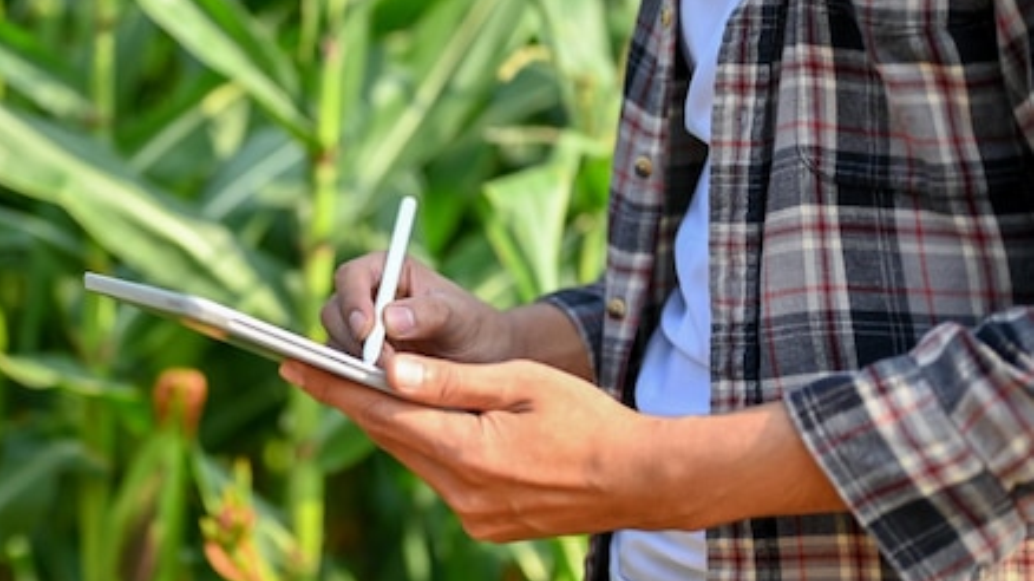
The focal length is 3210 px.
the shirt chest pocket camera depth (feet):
5.3
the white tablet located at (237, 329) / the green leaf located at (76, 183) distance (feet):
3.8
